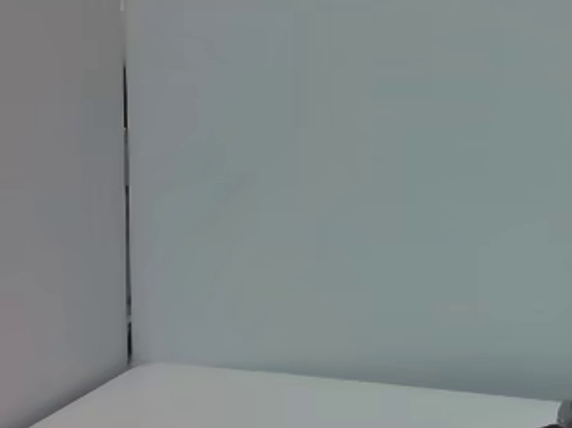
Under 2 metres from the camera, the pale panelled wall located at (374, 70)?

yes

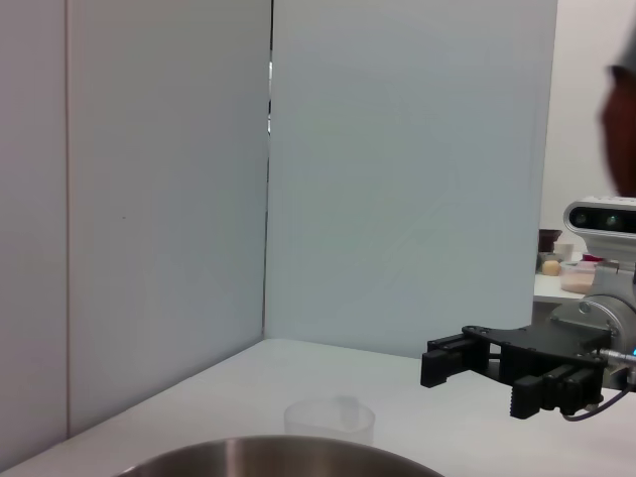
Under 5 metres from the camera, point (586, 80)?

yes

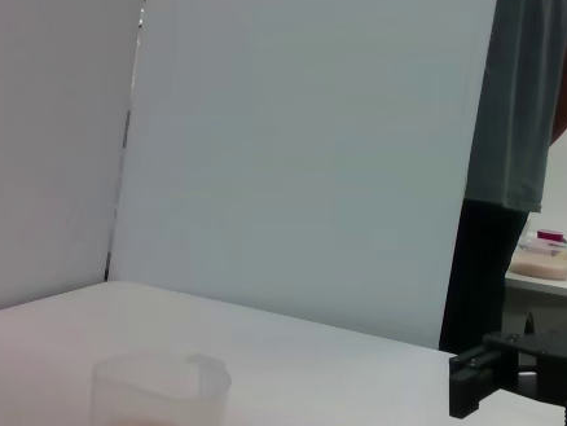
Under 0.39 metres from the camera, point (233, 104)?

no

